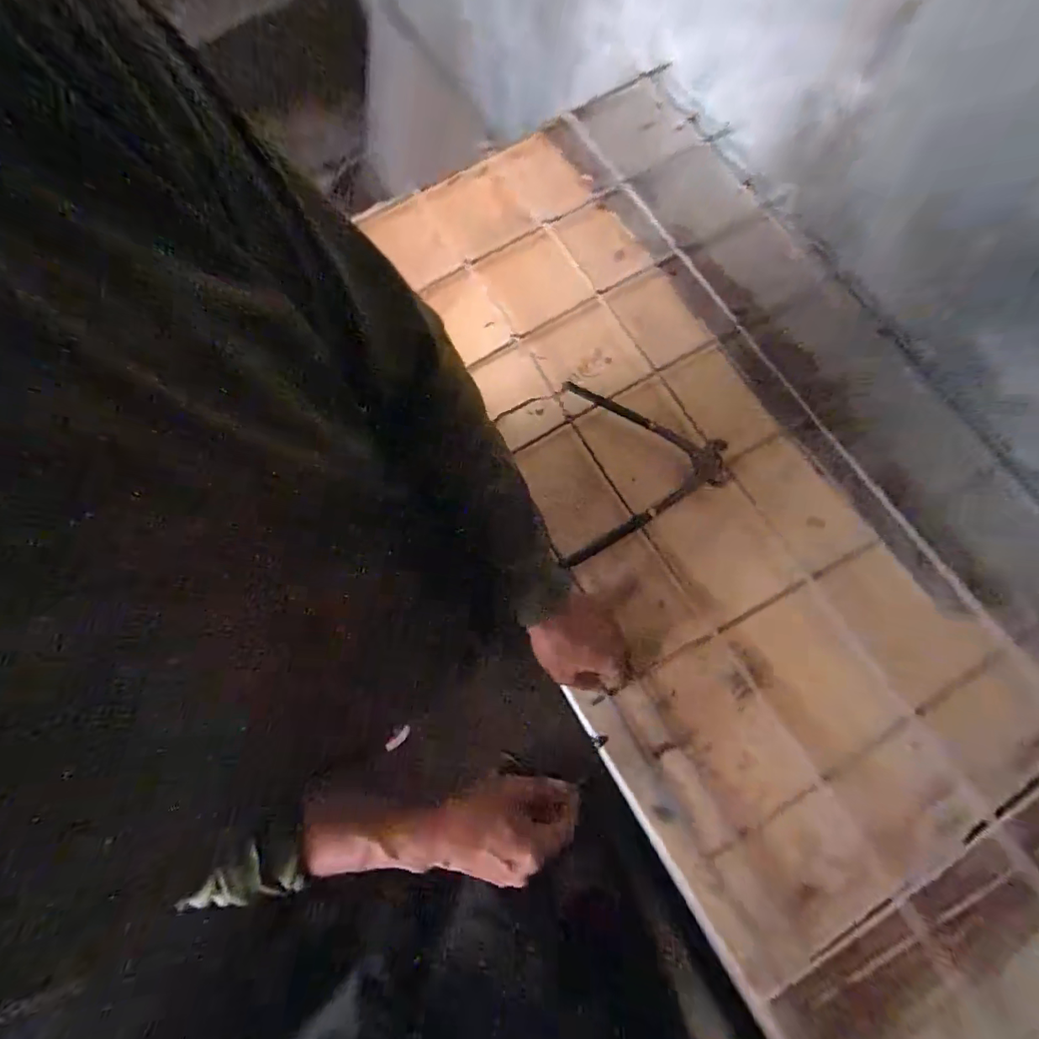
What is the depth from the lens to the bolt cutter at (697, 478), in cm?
54.2
